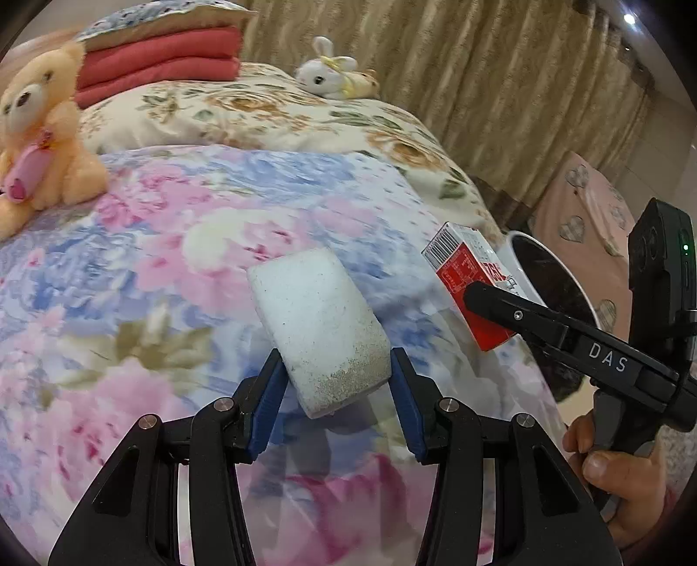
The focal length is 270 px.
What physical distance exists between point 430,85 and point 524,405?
5.179ft

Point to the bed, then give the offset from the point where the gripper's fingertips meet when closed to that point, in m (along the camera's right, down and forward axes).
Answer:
(130, 270), offset (-0.156, -0.047, 0.031)

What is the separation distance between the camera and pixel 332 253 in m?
0.144

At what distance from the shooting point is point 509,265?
245mm

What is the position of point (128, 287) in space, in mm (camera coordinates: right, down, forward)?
(-150, 1, 152)

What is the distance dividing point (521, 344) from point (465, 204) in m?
0.336

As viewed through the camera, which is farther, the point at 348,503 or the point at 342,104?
the point at 342,104

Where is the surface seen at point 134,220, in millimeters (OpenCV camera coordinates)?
(-188, -62, 195)

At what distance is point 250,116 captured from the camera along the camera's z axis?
41.6 centimetres

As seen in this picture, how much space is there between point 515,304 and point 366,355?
0.084 m

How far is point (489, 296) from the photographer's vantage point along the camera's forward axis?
0.132 m

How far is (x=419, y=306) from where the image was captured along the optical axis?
0.212 meters

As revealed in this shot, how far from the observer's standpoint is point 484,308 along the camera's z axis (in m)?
0.134

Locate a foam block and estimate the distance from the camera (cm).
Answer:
[317,327], 11.5 cm

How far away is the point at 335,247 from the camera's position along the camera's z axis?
0.235m

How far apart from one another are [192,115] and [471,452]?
22.71 inches

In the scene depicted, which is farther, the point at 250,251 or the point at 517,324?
the point at 250,251

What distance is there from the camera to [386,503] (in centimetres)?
10.5

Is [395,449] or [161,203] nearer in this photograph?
[395,449]
